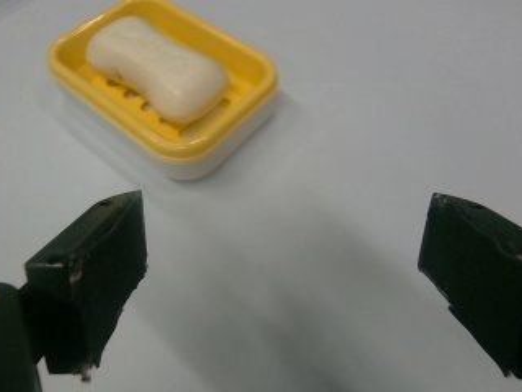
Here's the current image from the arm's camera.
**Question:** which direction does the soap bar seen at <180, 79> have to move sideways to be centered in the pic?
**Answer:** right

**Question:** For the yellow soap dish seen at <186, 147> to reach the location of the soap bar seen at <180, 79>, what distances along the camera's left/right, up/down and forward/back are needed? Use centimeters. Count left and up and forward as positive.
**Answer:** 0.7, 4.2, 1.8

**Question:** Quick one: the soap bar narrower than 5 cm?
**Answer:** Yes

